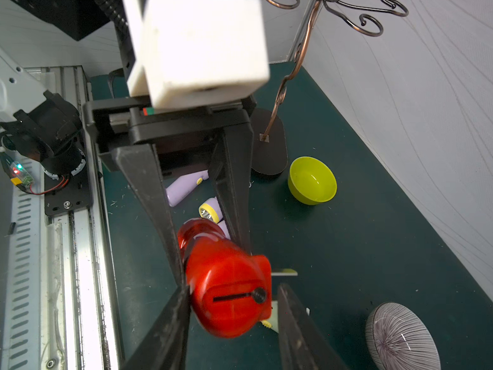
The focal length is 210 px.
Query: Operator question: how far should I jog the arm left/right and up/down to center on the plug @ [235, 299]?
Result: right by 2 mm and down by 2 mm
